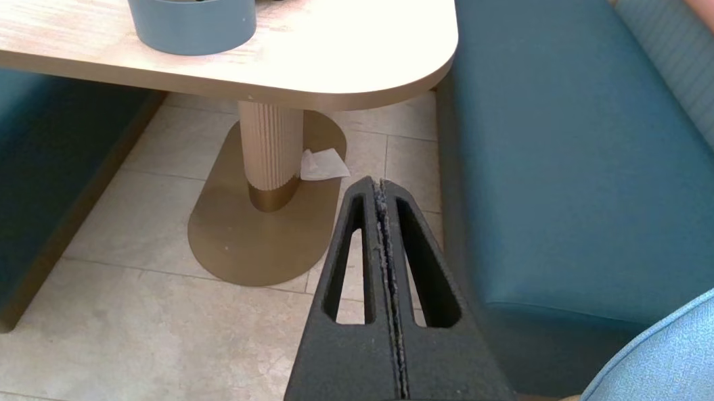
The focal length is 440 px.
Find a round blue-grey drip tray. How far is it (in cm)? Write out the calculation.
Position in the image: (194, 2)
Edges: (130, 11), (254, 11)
Span in the image = 254 − 130 = 124 px
Physical span ≈ 11.2 cm
Distance from the camera = focal length × physical span ÷ span in the image = 440 × 11.2 ÷ 124 = 39.7 cm
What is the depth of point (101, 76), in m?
0.399
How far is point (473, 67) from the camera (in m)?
0.988
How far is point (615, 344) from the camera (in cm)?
66.4
